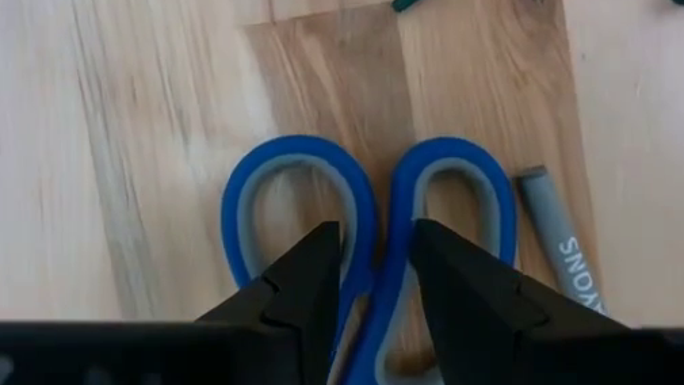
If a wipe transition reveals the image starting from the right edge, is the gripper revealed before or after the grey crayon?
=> after
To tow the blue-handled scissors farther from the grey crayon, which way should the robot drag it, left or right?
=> left
